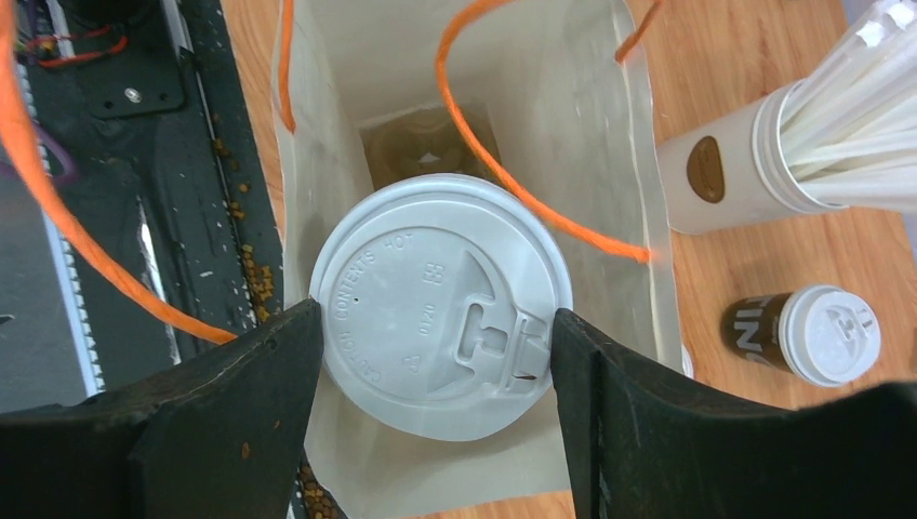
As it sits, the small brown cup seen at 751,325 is 7.8 centimetres tall.
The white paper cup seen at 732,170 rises 14.7 centimetres from the table.
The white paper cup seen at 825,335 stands 10.6 centimetres high.
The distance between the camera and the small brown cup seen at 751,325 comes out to 44.3 centimetres.
